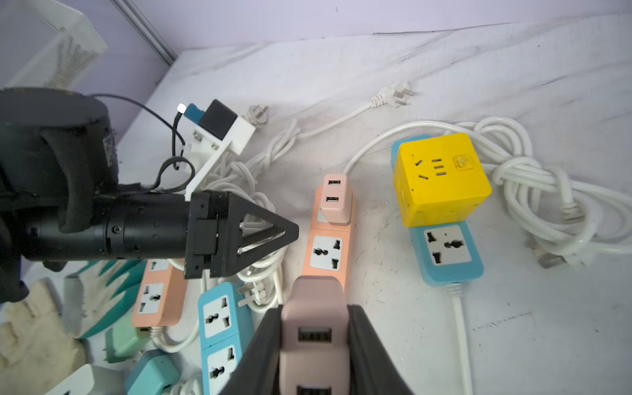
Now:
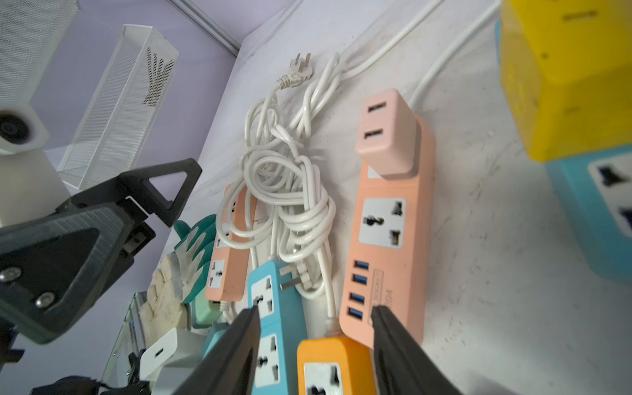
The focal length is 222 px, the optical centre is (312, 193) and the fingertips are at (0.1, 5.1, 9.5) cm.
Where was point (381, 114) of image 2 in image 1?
[337, 187]
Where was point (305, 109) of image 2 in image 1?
[267, 156]
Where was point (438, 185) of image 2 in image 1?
[358, 230]
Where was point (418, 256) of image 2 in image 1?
[347, 276]
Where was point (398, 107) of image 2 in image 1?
[347, 185]
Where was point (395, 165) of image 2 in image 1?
[341, 219]
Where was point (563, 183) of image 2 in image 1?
[414, 238]
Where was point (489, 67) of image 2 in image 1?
[387, 164]
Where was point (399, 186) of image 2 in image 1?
[339, 230]
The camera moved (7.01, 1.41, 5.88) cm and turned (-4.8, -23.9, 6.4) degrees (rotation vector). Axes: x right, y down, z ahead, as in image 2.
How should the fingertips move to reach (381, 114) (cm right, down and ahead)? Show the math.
In image 1: (337, 187)
Lens distortion: small
With the camera's turn undone = (337, 187) rotated by (4.8, 23.9, -6.4) degrees = (440, 157)
Shift in x = 440 - 381 = 59 px
Pixels from centre = 440 - 312 = 128 px
Depth = (focal length × move right - pixels from centre × move ahead) / shift = (222 × 7.01 - 128 × 5.88) / 59 = (1556.22 - 752.64) / 59 = 803.58 / 59 = 13.6 cm
Right of the camera ≈ 4.3 cm
Down from the camera ≈ -4.6 cm
Offset = (right, down, depth) - fingertips = (4.3, -4.6, 13.6) - (0.1, 5.1, 9.5) = (4.2, -9.7, 4.1) cm
Between the fingers? no
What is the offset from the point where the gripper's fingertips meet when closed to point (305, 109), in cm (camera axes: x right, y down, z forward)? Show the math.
In image 1: (267, 156)
Lens distortion: small
With the camera's turn undone = (267, 156) rotated by (4.8, 23.9, -6.4) degrees = (356, 136)
Shift in x = 356 - 305 = 51 px
Pixels from centre = 356 - 312 = 44 px
Depth = (focal length × move right - pixels from centre × move ahead) / shift = (222 × 7.01 - 44 × 5.88) / 51 = (1556.22 - 258.72) / 51 = 1297.5 / 51 = 25.4 cm
Right of the camera ≈ -0.8 cm
Down from the camera ≈ -9.0 cm
Offset = (right, down, depth) - fingertips = (-0.8, -9.0, 25.4) - (0.1, 5.1, 9.5) = (-0.9, -14.1, 15.9) cm
Between the fingers? no
